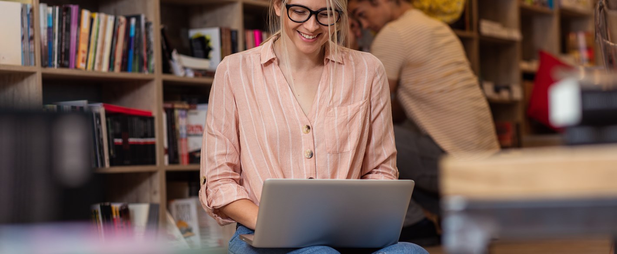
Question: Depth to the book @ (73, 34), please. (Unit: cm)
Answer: 328.4

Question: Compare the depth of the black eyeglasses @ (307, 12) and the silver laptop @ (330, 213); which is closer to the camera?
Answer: silver laptop

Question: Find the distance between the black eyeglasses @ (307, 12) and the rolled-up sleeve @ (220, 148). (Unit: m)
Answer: 0.411

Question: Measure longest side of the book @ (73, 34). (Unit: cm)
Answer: 20.6

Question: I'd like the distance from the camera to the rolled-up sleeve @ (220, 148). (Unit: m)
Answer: 2.572

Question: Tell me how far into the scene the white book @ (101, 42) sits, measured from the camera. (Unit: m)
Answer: 3.374

